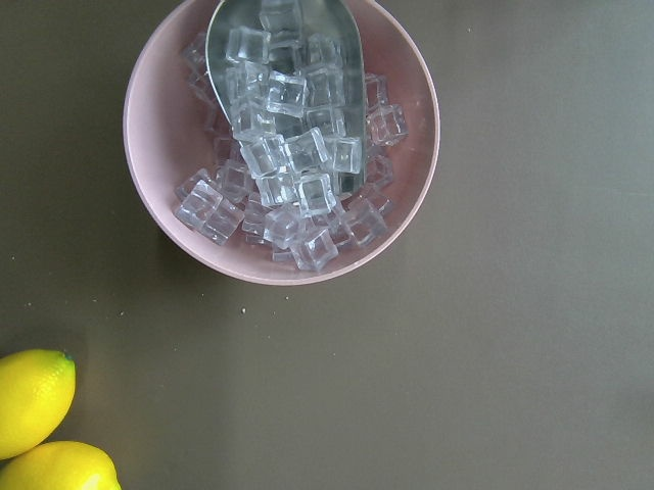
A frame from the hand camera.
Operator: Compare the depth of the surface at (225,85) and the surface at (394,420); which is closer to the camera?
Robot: surface at (225,85)
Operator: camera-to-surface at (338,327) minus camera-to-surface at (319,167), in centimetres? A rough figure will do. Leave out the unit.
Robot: 9
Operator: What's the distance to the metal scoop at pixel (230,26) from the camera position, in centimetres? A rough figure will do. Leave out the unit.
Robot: 30
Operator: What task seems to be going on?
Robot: Scooping clear ice-like cubes.
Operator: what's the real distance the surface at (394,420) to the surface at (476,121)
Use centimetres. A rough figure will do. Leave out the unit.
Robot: 26
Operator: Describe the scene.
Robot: A pink bowl full of clear, ice-like cubes sits on a dark grey-brown surface, with a metal scoop holding some of the cubes. Two yellow lemons are partly visible at the lower left. A few small crumbs are scattered on the otherwise bare surface.
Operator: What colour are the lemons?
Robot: The lemons are yellow.
